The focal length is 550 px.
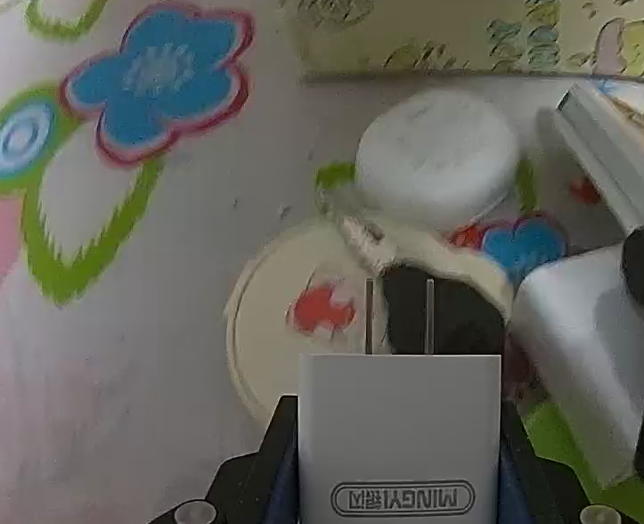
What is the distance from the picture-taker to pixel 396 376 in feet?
0.317

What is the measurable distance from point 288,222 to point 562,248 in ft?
0.293

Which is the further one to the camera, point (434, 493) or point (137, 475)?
point (137, 475)

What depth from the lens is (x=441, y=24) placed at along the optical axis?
0.574 feet

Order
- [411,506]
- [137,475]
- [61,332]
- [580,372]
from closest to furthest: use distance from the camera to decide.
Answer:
[411,506] < [580,372] < [137,475] < [61,332]

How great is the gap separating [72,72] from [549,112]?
20.3 cm

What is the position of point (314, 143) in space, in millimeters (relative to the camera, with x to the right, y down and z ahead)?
(-3, -42, 189)

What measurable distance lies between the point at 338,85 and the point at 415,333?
0.108 m

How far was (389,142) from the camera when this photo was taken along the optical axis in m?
0.165

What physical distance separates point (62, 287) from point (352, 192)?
10.2 cm

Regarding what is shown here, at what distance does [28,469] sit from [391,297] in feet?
0.402

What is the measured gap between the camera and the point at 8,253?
0.579ft

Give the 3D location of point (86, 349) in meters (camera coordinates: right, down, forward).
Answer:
(-0.074, 0.027, 0.159)

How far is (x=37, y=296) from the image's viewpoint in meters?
0.168

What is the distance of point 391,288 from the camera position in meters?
0.148

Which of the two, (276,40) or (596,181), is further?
(276,40)

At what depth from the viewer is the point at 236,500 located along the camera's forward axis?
0.265 ft

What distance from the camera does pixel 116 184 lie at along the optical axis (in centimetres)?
18.7

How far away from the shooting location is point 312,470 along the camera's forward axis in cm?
9.5

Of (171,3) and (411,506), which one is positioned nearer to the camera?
(411,506)

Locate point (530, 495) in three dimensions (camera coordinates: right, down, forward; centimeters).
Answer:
(3.2, 3.7, 7.6)

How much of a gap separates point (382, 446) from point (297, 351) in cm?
5.5

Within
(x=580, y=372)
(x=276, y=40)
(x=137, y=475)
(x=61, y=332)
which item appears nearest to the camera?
(x=580, y=372)
